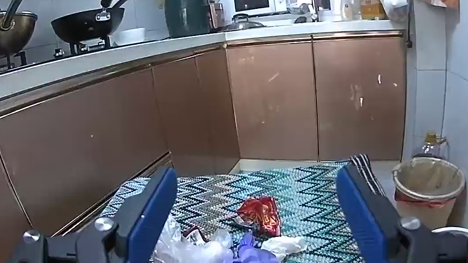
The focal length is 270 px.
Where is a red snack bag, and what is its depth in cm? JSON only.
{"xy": [261, 212], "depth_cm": 42.2}
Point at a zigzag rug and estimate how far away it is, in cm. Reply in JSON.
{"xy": [305, 187], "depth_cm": 55.4}
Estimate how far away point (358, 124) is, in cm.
130.7
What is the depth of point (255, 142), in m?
1.507
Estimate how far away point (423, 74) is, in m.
0.987
